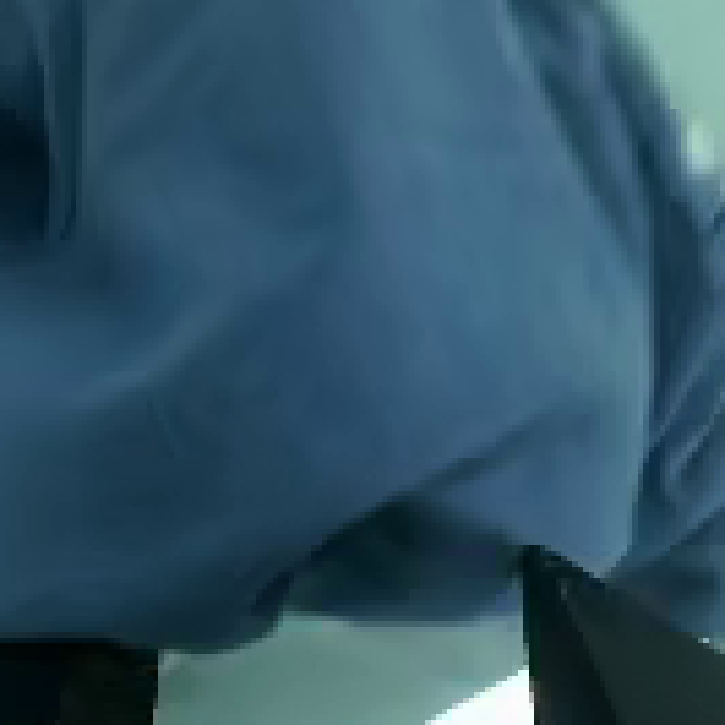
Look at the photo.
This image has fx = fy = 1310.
Is the point at [209, 711] nearer to the camera than the point at [678, 40], or the other way round?
=> the point at [209, 711]
Is the point at [678, 68] nearer to the camera than the point at [280, 673], or the other way round?
=> the point at [280, 673]
How far off is the point at [209, 711] from the point at [678, 40]?
=> 22.8 cm
Estimate how far from the lens the point at [357, 689] is.
=> 33.3 cm
How far away does the point at [504, 684] sit from the point where this was shot?
=> 35.1 cm
I'm wondering how far the point at [280, 673] is from the point at [504, 684].
=> 6.6 cm
